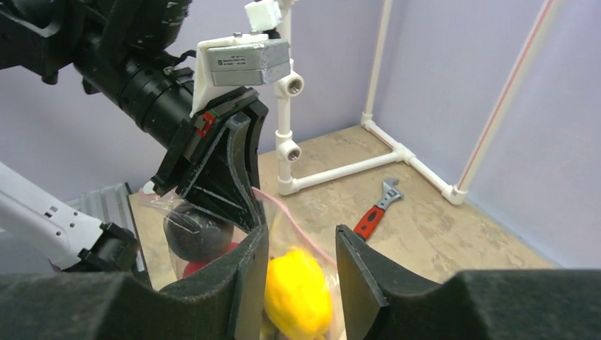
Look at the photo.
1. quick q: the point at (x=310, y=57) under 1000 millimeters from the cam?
Yes.
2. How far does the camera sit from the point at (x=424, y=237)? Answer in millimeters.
About 664 millimeters.
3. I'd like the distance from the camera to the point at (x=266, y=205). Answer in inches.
About 11.4 inches.
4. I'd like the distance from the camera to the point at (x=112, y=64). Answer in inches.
About 8.9 inches.
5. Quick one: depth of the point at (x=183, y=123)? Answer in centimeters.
About 21.8 centimeters.
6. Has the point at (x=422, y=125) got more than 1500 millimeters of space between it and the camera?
No.
